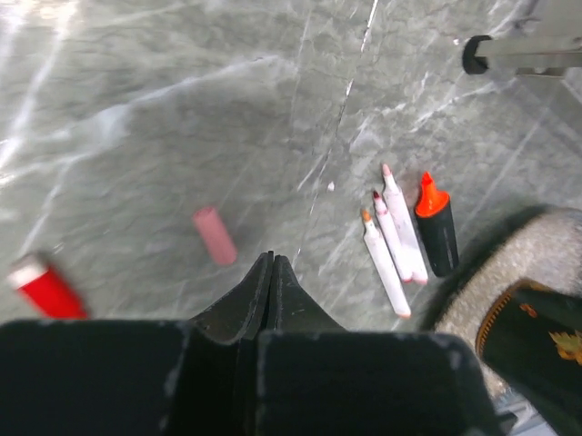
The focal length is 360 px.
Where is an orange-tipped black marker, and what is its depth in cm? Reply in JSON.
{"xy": [433, 209], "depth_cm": 24.5}
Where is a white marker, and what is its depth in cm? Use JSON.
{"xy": [375, 241], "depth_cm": 23.7}
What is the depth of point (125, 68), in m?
0.143
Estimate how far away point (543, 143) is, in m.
0.308
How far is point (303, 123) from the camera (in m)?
0.190
